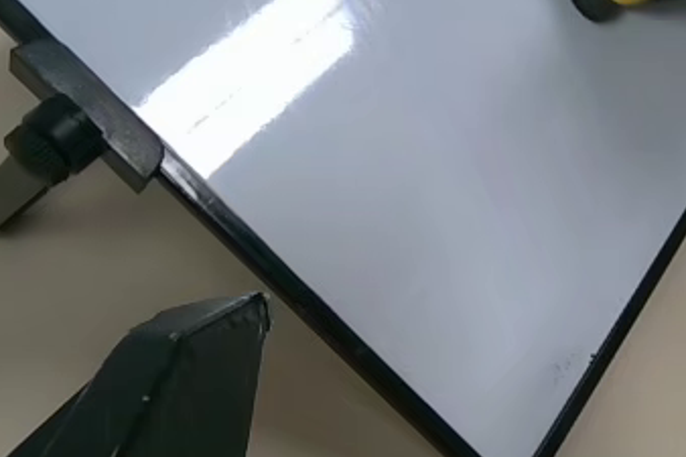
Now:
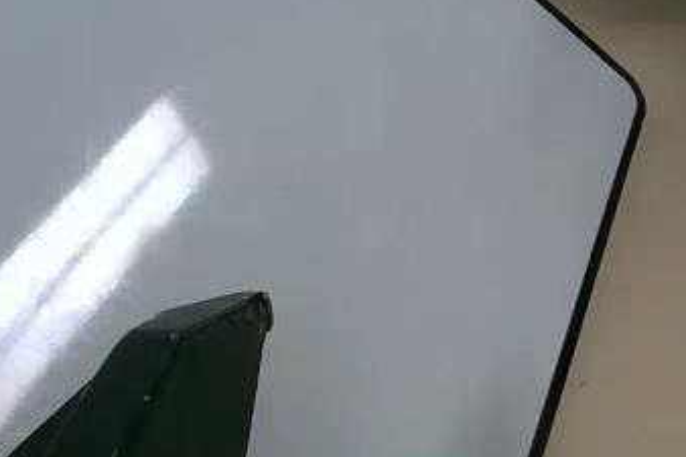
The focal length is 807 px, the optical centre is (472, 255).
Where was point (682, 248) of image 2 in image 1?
out of view
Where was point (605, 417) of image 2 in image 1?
out of view
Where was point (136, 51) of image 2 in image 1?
out of view
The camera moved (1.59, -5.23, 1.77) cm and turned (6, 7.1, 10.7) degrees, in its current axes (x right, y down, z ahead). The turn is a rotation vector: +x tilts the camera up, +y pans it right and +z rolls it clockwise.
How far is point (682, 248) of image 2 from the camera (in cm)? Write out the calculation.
In image 1: out of view, so can't triangulate
Depth ≈ 27.8 cm
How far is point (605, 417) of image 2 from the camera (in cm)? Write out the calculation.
In image 1: out of view, so can't triangulate
Depth ≈ 23.5 cm
